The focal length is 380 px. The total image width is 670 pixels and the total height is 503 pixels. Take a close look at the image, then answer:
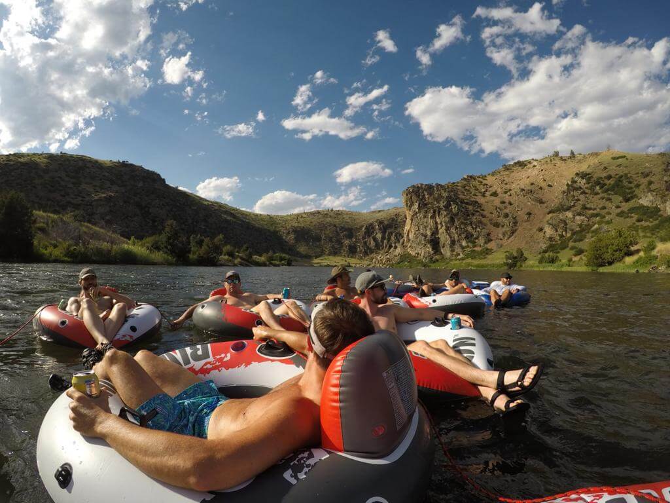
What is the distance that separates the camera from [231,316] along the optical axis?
7.52 m

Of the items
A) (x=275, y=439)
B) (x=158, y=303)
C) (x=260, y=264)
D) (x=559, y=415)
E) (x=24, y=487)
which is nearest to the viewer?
(x=275, y=439)

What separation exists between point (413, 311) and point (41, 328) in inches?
255

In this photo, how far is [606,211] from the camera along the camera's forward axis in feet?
149

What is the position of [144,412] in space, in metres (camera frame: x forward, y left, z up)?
(2.57, 1.29, -1.09)

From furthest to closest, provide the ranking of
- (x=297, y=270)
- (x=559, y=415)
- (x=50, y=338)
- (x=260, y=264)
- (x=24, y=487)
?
(x=260, y=264), (x=297, y=270), (x=50, y=338), (x=559, y=415), (x=24, y=487)

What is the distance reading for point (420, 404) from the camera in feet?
9.78

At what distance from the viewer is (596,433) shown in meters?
3.67

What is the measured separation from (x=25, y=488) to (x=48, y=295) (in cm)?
1169

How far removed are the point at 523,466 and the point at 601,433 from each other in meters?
1.12

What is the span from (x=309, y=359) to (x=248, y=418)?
49 cm

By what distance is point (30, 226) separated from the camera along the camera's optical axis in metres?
29.5

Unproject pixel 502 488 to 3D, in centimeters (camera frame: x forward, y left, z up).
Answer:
(286, -126, -178)

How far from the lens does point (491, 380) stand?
408 centimetres

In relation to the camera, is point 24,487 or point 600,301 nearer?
point 24,487

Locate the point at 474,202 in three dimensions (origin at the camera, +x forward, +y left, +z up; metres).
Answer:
(65.94, -24.12, 8.46)

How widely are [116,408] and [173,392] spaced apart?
1.59ft

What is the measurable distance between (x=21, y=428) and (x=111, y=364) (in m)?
1.82

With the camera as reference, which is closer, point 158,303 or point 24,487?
point 24,487

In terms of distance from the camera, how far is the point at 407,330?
19.1 feet

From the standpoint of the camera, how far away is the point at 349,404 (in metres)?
2.05

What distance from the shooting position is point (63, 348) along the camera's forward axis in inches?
255

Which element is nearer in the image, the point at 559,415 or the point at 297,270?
the point at 559,415
